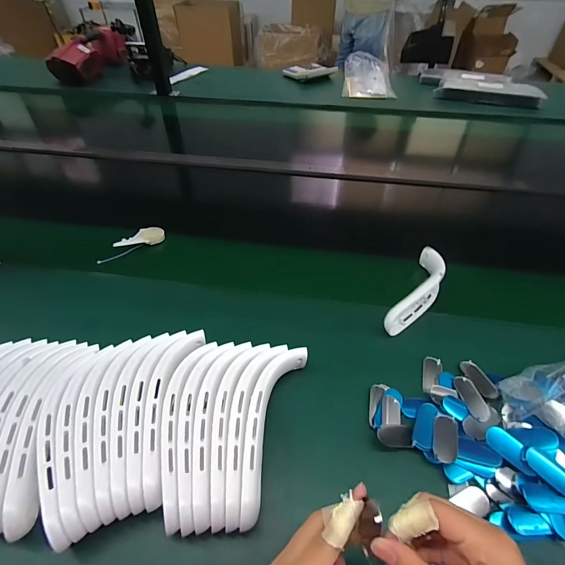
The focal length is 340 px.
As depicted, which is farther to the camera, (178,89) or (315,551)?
(178,89)

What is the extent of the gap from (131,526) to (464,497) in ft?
1.174

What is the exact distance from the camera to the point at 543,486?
36.8cm

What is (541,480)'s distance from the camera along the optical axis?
0.369 metres

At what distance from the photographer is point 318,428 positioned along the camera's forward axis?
1.446ft

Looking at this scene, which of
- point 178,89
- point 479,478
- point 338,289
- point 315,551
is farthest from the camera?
point 178,89

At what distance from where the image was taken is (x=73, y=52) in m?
1.148

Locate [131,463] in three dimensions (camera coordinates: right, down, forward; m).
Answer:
(-0.154, 0.183, 0.353)

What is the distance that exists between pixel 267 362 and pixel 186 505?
169 millimetres

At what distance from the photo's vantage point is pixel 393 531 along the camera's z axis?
0.232m

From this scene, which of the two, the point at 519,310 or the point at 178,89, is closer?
the point at 519,310

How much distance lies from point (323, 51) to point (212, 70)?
155.9cm

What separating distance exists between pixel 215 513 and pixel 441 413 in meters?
0.280

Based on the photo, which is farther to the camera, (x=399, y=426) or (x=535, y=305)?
(x=535, y=305)

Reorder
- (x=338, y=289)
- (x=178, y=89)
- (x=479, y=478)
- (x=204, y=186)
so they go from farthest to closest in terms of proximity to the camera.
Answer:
(x=204, y=186) → (x=178, y=89) → (x=338, y=289) → (x=479, y=478)

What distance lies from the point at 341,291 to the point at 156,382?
474 millimetres

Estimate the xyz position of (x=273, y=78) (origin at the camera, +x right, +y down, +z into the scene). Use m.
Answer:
(-0.033, -0.778, 1.259)

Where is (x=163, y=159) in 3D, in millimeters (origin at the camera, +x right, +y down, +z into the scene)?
(-447, -461, 1253)

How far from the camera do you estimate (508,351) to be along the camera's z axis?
604 mm

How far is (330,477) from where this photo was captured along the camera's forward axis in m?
0.411

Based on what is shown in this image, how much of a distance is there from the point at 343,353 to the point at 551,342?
1.165 ft

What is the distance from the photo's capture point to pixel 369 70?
3.971 feet

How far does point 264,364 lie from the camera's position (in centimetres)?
43.5
